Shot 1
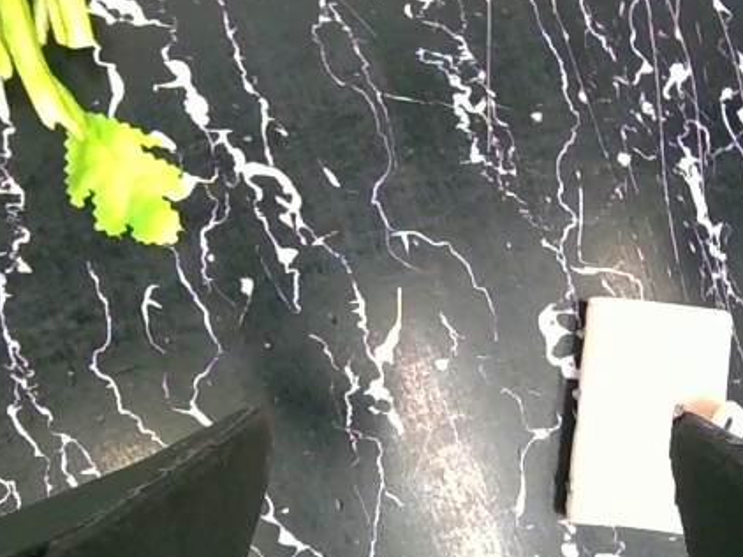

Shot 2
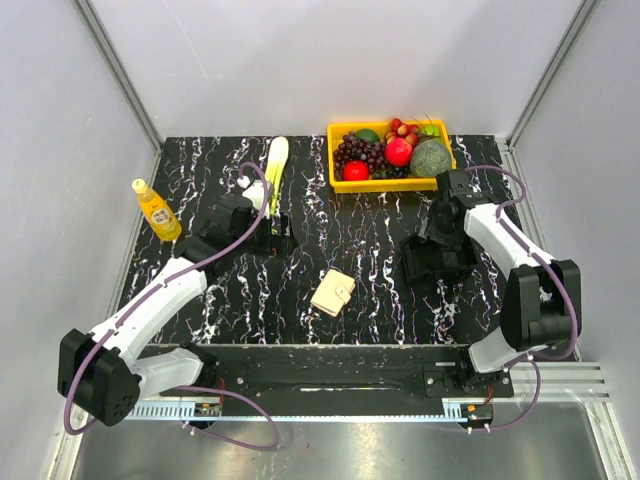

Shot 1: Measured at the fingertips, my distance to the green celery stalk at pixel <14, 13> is 22.9 cm.
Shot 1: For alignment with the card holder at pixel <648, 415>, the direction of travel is right.
